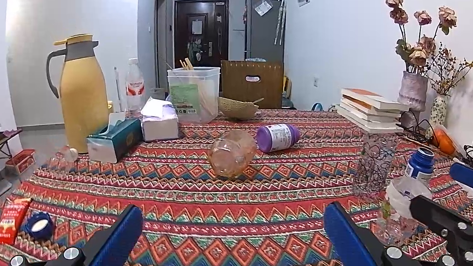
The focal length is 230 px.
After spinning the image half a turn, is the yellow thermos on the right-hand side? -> yes
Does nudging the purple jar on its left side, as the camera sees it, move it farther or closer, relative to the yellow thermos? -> farther
